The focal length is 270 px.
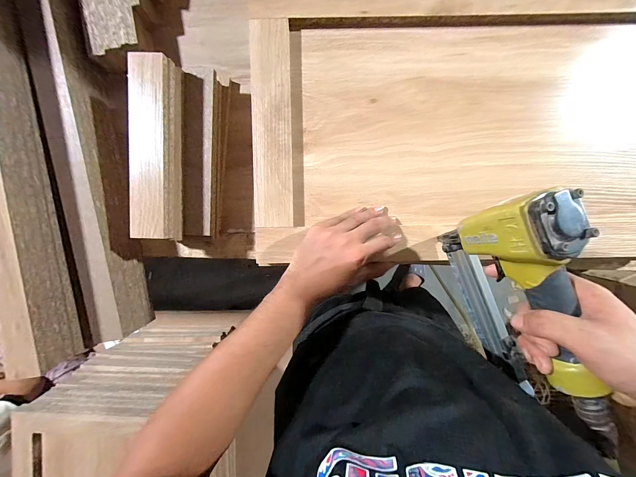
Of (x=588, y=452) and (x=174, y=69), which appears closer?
(x=588, y=452)

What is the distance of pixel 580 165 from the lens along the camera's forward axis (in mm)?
406

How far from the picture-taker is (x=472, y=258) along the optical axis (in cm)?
35.6

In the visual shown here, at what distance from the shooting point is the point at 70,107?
1.510 feet

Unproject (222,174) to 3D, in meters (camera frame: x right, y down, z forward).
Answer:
(-0.187, -0.126, 0.536)

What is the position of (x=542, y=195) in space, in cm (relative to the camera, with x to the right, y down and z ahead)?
(19.8, -3.8, 24.0)

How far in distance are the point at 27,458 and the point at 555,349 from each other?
1.191m

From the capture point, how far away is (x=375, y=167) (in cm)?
41.2

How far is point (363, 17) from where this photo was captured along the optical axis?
0.386 m

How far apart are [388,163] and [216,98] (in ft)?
1.117

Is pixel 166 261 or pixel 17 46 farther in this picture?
pixel 166 261

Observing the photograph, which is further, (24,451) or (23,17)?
(24,451)

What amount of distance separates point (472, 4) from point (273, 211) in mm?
408

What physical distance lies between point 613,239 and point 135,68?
77.8 cm

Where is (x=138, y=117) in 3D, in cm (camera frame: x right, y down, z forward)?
(-28.9, -19.4, 43.9)

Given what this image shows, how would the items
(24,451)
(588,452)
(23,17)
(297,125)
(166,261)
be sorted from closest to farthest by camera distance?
(588,452) < (297,125) < (23,17) < (24,451) < (166,261)

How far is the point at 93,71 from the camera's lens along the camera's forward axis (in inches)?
20.27

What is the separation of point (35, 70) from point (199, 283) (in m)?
1.197

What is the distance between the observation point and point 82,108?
18.92 inches

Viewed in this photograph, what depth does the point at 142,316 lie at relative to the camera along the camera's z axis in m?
0.529

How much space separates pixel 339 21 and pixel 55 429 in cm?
112.6

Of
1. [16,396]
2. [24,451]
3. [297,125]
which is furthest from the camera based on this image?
[16,396]

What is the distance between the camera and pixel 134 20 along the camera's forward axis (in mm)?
482
